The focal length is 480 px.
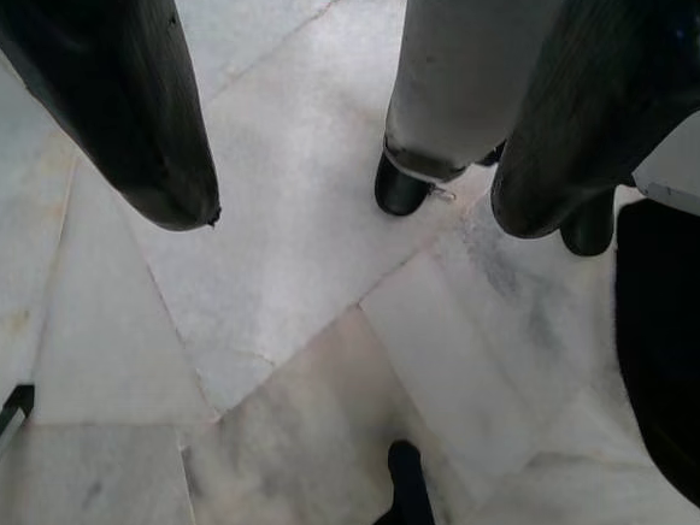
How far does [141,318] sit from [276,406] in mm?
203

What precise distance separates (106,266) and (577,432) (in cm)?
63.7

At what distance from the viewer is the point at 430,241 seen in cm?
62.2

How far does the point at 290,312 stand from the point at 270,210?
13.4 centimetres

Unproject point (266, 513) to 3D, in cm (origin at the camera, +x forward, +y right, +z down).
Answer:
(59.7, -10.4, 31.4)

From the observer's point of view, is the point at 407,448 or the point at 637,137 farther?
the point at 407,448

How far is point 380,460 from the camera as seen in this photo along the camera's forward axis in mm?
604

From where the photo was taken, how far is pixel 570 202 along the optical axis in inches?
3.30

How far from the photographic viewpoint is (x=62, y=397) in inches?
23.39

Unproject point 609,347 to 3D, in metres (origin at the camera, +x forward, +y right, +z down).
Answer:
(0.621, 0.337, 0.110)

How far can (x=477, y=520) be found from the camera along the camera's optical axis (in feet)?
1.98

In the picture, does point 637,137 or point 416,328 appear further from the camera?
point 416,328

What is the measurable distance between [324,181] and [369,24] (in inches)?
8.69

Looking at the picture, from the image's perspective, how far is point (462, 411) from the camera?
0.61 meters

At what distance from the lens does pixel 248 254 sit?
613 millimetres

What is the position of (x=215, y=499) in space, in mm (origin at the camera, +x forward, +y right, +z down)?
(595, -168, 295)

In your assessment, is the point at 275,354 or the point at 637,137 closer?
the point at 637,137

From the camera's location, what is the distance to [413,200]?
1.930ft

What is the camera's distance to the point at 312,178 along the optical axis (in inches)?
24.48

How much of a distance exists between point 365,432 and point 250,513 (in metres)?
0.17

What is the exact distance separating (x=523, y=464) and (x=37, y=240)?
680 mm
